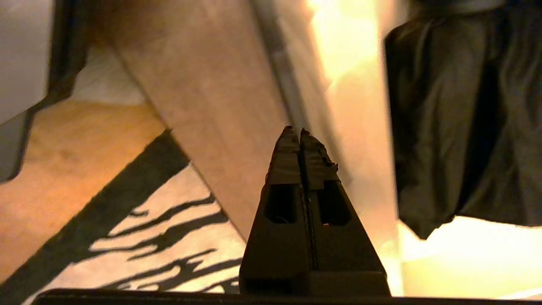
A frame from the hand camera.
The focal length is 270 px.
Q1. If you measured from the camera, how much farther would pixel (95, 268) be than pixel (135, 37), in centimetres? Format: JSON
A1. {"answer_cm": 29.0}

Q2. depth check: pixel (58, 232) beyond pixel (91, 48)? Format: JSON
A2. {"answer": true}

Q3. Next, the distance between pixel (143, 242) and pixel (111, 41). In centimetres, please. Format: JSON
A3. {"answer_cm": 47.7}

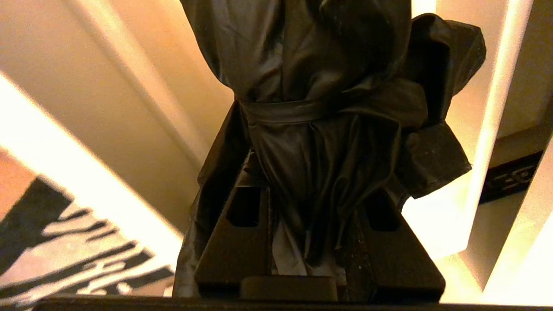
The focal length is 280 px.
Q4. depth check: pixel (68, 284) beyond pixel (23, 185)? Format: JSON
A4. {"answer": true}

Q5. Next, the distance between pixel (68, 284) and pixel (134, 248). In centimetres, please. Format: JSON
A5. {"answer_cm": 27.7}

